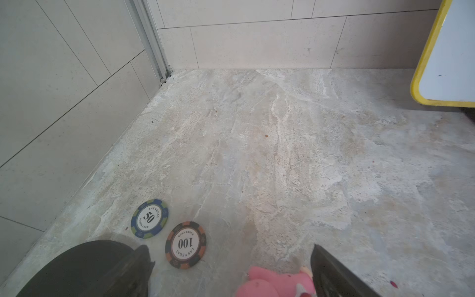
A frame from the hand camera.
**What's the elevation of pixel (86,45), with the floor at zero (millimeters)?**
99 millimeters.

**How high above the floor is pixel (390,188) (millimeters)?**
0 millimeters.

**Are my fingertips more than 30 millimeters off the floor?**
Yes.

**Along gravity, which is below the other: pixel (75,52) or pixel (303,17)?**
Pixel (303,17).

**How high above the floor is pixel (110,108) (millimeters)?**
16 millimeters.

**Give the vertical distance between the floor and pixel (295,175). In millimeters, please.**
0 millimeters.

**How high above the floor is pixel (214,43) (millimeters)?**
39 millimeters.

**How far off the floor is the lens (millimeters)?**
168 millimeters.

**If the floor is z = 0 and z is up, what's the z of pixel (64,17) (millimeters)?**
134 millimeters.

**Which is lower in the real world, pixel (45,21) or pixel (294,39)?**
Pixel (294,39).

